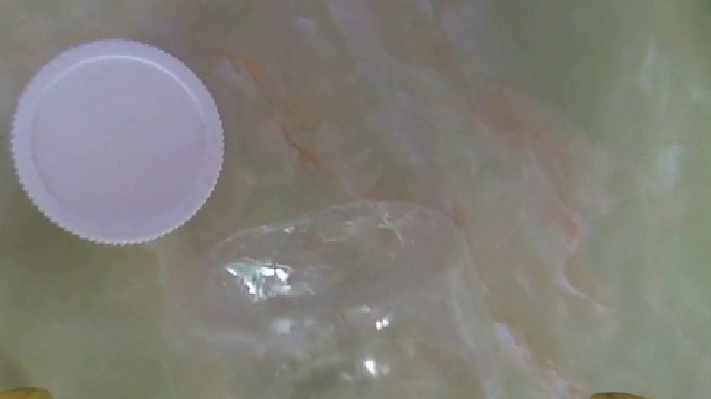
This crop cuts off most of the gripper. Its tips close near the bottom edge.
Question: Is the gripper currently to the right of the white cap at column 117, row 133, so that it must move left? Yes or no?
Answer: yes

